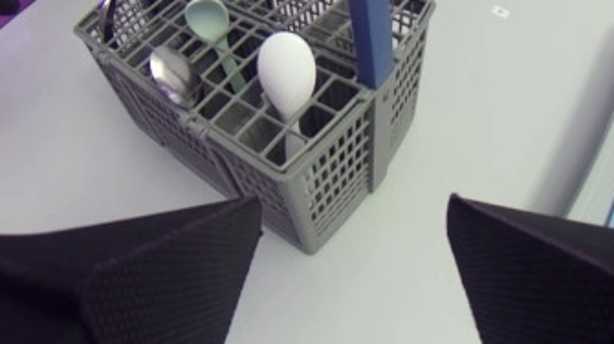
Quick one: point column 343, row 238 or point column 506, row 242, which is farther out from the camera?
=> point column 343, row 238
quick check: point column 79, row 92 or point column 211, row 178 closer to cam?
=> point column 211, row 178
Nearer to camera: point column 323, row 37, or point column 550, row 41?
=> point column 323, row 37
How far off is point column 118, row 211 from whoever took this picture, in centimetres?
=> 32.2 centimetres
